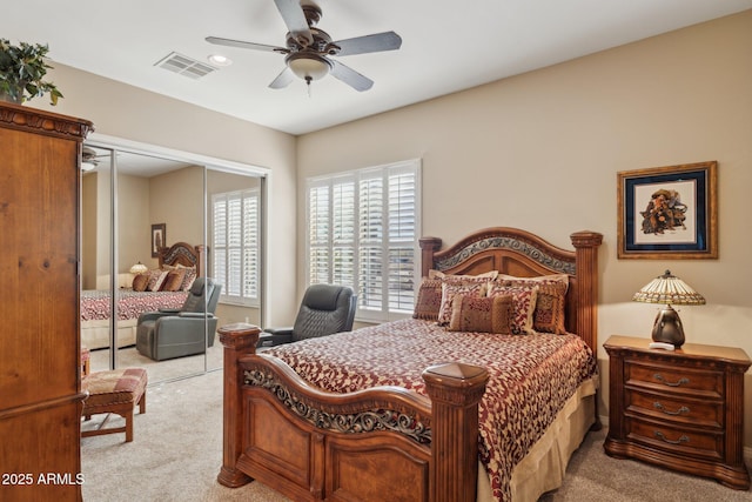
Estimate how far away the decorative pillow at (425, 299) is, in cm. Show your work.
Endpoints: (432, 279), (424, 320)
Actual size ≈ 36.6 cm
Size in pixels = √((432 - 424)² + (320 - 279)²) = 42 px
Focal length ≈ 410 px
Depth = focal length · actual size / size in pixels = 410 · 36.6 / 42 = 357.3 cm
